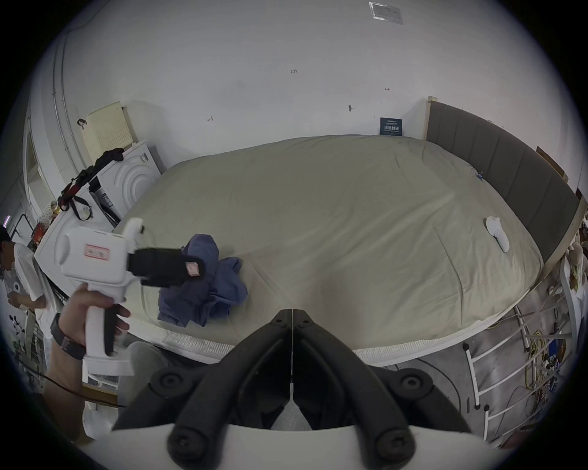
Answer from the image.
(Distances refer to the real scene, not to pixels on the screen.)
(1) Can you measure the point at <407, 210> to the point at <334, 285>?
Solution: 0.316 m
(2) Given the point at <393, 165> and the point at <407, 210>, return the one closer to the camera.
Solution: The point at <407, 210>
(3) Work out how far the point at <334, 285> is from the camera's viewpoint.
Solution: 0.320 m
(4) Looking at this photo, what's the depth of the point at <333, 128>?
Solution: 1.037 m
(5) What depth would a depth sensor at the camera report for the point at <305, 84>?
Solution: 0.831 m
